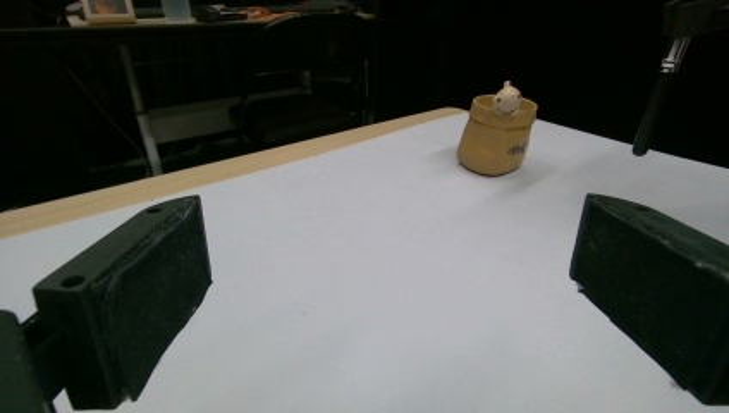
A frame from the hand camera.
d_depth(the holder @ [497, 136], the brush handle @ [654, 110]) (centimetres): 10.5
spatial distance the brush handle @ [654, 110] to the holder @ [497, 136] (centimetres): 14.3
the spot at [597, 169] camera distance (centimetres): 47.1
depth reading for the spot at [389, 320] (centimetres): 25.1
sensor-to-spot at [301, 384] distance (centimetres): 20.9
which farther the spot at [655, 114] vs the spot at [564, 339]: spot at [655, 114]
